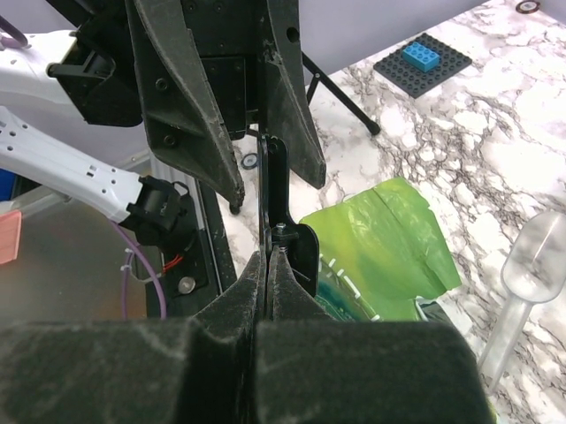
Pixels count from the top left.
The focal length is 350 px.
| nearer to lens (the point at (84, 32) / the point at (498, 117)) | the point at (84, 32) |
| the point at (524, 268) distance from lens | 16.7 in |
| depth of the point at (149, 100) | 7.1 in |
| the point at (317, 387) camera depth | 1.2 in |
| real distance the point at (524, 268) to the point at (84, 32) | 20.2 in |
